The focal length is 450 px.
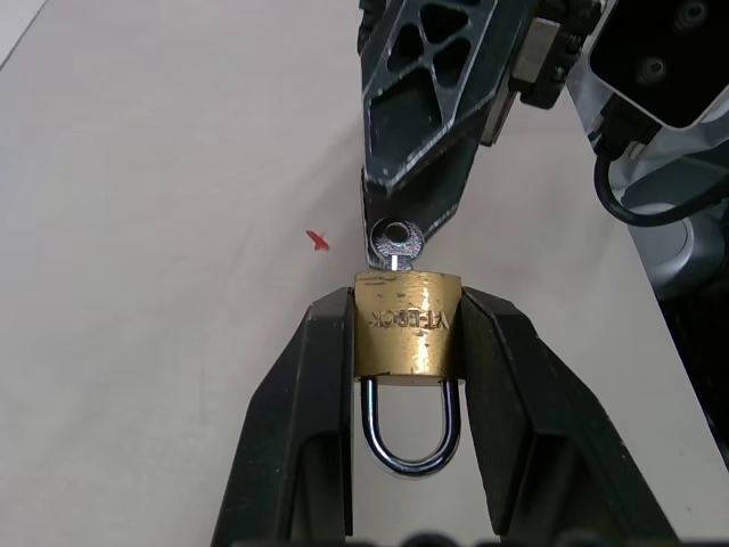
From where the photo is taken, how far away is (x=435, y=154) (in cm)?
8.9

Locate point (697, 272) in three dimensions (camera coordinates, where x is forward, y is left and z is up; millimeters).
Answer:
(342, -256, 2)

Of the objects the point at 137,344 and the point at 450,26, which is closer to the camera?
the point at 450,26

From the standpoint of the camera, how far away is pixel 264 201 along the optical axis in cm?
23.6

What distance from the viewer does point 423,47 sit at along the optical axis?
87 millimetres

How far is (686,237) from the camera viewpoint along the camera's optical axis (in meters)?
0.34

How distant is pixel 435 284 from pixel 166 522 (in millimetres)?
131

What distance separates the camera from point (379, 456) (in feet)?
0.28

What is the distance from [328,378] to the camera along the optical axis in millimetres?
66

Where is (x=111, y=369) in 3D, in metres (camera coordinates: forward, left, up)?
(0.182, 0.104, -0.039)

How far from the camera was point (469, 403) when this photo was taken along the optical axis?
0.09 metres

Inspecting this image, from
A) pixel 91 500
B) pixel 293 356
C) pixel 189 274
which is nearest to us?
pixel 293 356

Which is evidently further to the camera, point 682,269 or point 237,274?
point 682,269

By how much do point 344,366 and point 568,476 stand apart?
0.112 feet

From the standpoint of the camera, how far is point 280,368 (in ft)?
0.23

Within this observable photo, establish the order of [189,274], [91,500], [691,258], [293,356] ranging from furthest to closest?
1. [691,258]
2. [189,274]
3. [91,500]
4. [293,356]

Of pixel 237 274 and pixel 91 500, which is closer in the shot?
pixel 91 500

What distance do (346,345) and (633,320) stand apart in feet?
0.66

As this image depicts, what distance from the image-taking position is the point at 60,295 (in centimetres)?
19.9

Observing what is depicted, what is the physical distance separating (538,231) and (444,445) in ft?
0.63

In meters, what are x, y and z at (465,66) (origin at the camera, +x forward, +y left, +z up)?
(0.082, -0.018, 0.039)

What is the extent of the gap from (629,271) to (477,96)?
19.6 centimetres

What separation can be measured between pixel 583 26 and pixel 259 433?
121 mm
